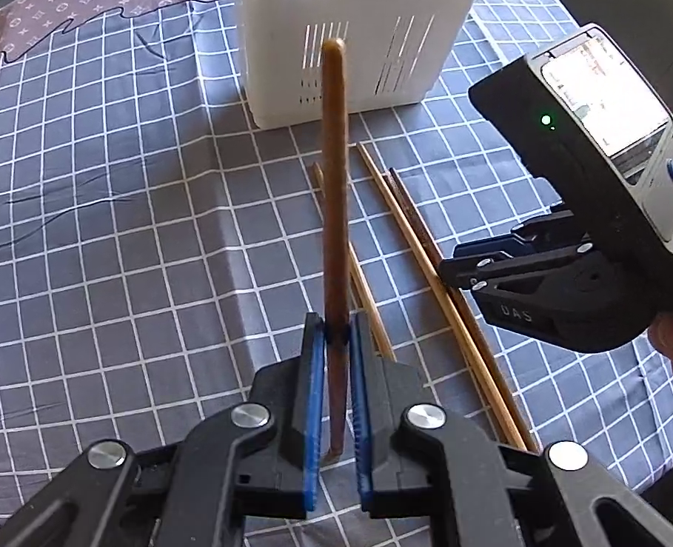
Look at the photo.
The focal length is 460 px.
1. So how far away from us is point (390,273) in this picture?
About 278 millimetres.
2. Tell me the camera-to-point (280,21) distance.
It's roughly 203 millimetres from the lens.
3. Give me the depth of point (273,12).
195 millimetres from the camera.
